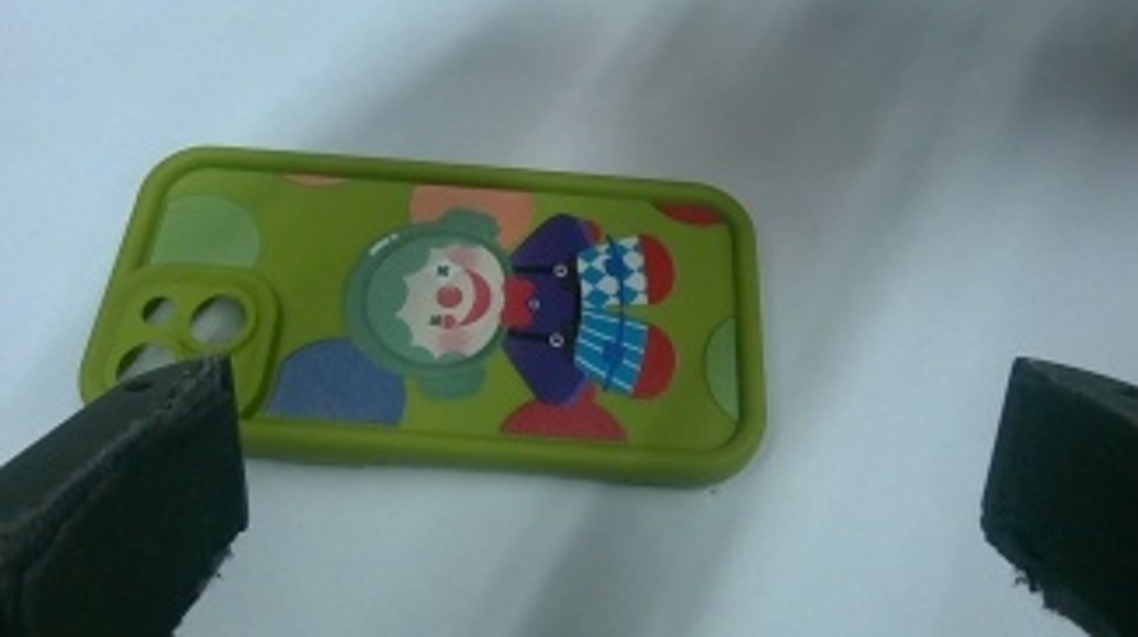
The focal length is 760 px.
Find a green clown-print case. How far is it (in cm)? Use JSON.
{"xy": [467, 316], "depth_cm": 17.5}
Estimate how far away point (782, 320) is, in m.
0.191
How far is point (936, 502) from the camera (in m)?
0.174
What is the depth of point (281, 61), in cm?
21.8
